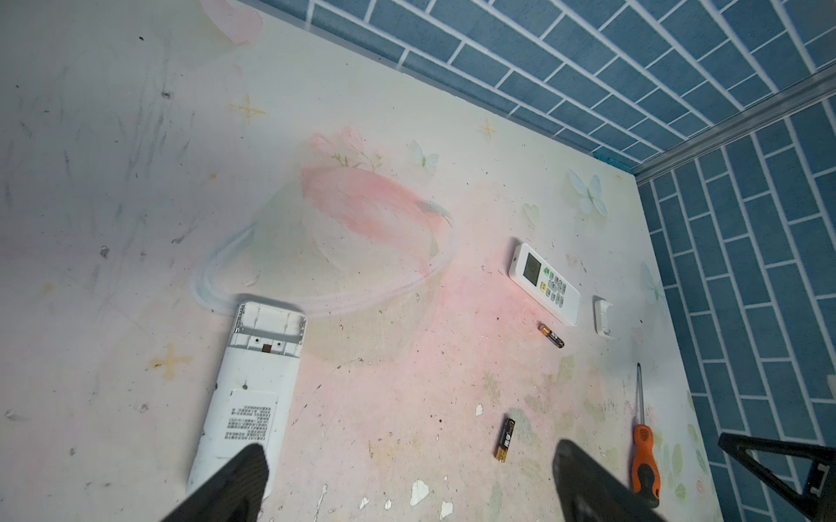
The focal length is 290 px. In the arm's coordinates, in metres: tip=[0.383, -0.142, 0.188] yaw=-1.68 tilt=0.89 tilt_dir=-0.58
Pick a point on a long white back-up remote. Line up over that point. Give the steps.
Long white back-up remote: pixel (253, 384)
Where the gripper would land: (297, 410)
Offset right in the image ~ -0.036 m
Offset up in the image ~ 0.020 m
Image right, in the arm's axes = (cos(yaw), sin(yaw)) = (cos(-1.68), sin(-1.68)) = (-0.109, -0.994)
Image up, in the arm's axes = (-sin(yaw), cos(yaw)) = (0.994, -0.109)
Move = offset right * image right + offset up * image up = -0.036 * (-0.109, -0.994) + 0.020 * (0.994, -0.109) = (0.024, 0.034) m
New position = tip + move = (0.383, -0.142) + (0.024, 0.034) = (0.407, -0.108) m
Length of the move = sqrt(0.024**2 + 0.034**2) = 0.042 m
Lined up before the move (within 0.02 m)? 0.042 >= 0.02, so no
